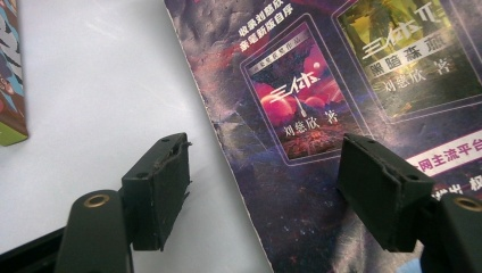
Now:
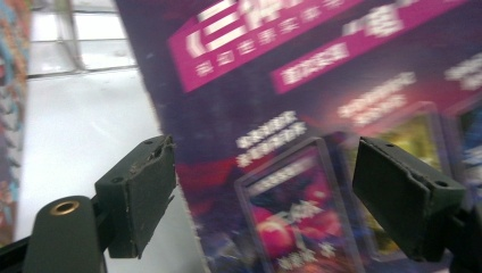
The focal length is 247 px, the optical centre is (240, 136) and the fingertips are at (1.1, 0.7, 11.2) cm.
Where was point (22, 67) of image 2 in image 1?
out of view
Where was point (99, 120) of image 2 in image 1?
[93, 19]
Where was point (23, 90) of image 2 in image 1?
out of view
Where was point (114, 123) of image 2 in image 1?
[111, 21]
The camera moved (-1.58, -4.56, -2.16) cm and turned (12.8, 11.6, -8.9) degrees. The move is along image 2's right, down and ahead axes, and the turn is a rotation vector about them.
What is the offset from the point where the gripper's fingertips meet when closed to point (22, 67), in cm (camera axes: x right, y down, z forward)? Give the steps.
In image 1: out of view, so can't triangulate
Depth: about 16.9 cm
Right of the camera: about -15.1 cm
Down from the camera: about -4.8 cm
Offset = (right, down, depth) - fingertips = (-15.1, -4.8, 16.9) - (1.1, 0.7, 11.2) = (-16.2, -5.5, 5.7) cm
Would closing now pinch that exact spot? no
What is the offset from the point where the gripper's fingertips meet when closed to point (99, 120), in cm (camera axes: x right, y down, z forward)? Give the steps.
In image 1: (93, 19)
Lens distortion: small
Corrected for the turn = (93, 19) rotated by (-12.8, -11.6, 8.9) degrees = (52, 44)
Shift in y = 44 - 120 = -76 px
Pixels from centre = 44 - 136 = -92 px
Depth = (focal length * move down - pixels from centre * move ahead) / shift = (247 * (-4.56) - (-92) * (-2.16)) / (-76) = (-1126.32 - 198.72) / (-76) = -1325.04 / (-76) = 17.4 cm
Right of the camera = (x - centre x) * depth / focal length = (99 - 240) * 17.4 / 247 = -9.9 cm
Down from the camera = (y - centre y) * depth / focal length = (120 - 136) * 17.4 / 247 = -1.1 cm
Offset = (right, down, depth) - fingertips = (-9.9, -1.1, 17.4) - (1.1, 0.7, 11.2) = (-11.0, -1.8, 6.2) cm
Would closing now pinch that exact spot? no
